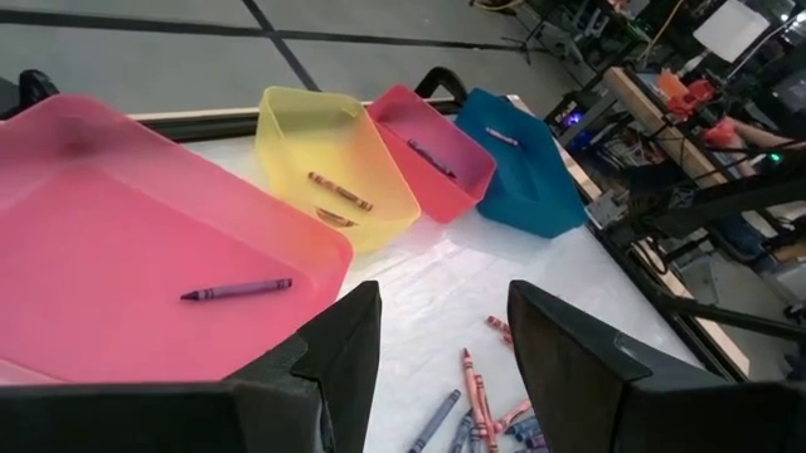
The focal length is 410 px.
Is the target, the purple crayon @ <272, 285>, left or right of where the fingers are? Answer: From what I can see, left.
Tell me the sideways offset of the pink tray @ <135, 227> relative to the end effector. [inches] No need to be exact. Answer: Looks like 10 in to the left.
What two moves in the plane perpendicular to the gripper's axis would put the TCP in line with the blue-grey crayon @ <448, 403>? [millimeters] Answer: It's 32 mm to the right and 249 mm down in the gripper's frame.
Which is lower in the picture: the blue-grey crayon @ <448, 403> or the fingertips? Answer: In the picture, the blue-grey crayon @ <448, 403> appears lower than the fingertips.
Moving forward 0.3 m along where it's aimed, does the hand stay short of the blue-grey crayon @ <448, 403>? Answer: No.
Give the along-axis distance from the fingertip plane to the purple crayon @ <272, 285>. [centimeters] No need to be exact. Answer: 24 cm more.
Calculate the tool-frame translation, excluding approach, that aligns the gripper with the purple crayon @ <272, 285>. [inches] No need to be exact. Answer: The alignment correction needed for the purple crayon @ <272, 285> in gripper coordinates is 5 in to the left and 5 in down.
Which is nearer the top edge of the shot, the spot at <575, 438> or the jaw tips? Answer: The jaw tips are closer to the top edge than the spot at <575, 438>.
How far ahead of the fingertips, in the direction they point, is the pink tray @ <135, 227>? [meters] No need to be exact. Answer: Something like 0.23 m.
